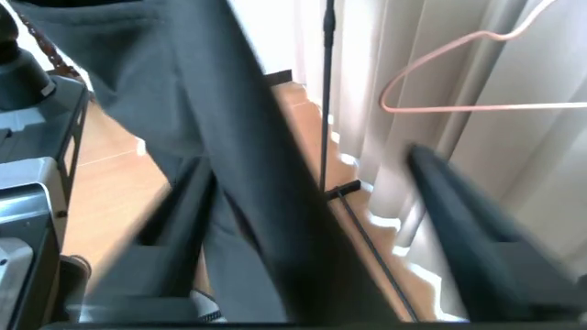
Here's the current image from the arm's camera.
In camera coordinates, pixel (423, 69) has a depth of 0.776 m.
In this photo, of pixel (119, 147) and pixel (412, 20), the more distant one is pixel (119, 147).
Between pixel (24, 306) and pixel (408, 259), the one that lies farther from the camera is pixel (408, 259).
The real-world distance between pixel (119, 147) and pixel (412, 20) is approximately 1.685 m.
The estimated depth of pixel (63, 118) from the camera is 0.479 m.
The camera is separated from pixel (343, 136) by 1.464 m.
